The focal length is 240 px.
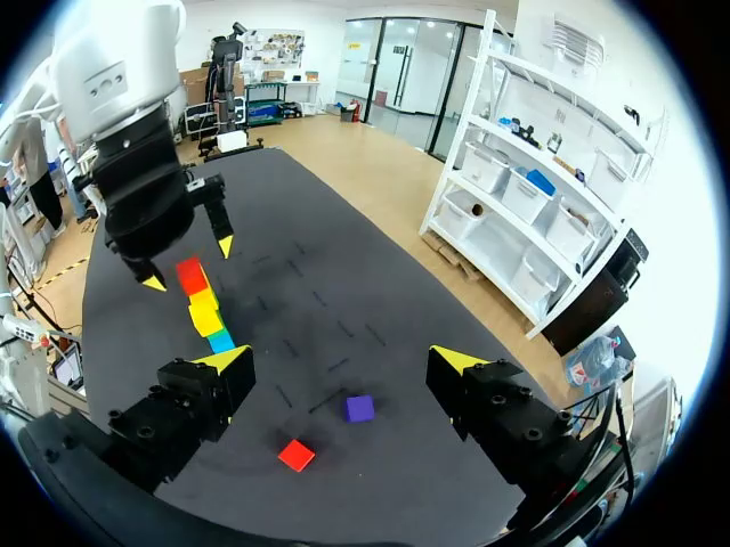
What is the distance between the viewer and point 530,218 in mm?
1037

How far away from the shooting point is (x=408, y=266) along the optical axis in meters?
0.467

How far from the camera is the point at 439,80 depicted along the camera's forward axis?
2391mm

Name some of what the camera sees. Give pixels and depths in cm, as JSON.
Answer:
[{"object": "loose red cube", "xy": [298, 455], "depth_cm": 20.0}, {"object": "purple cube", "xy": [362, 408], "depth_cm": 24.9}, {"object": "dark mat", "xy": [343, 320], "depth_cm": 36.5}]

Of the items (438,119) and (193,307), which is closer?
(193,307)

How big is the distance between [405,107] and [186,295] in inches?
147.61

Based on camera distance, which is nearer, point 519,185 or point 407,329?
point 407,329

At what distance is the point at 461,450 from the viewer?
236 millimetres

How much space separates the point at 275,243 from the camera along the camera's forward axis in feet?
1.498

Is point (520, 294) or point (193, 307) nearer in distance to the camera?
point (193, 307)

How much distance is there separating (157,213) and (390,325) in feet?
1.119

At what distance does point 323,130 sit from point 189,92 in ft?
6.458

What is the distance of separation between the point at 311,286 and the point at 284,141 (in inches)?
109.31

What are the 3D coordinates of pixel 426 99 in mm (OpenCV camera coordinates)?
(1094, -2375, 2729)

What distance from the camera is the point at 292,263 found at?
427 millimetres

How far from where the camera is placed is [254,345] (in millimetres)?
312

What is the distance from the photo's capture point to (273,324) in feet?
1.118

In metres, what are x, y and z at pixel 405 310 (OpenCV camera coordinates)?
(0.094, 0.076, 0.394)
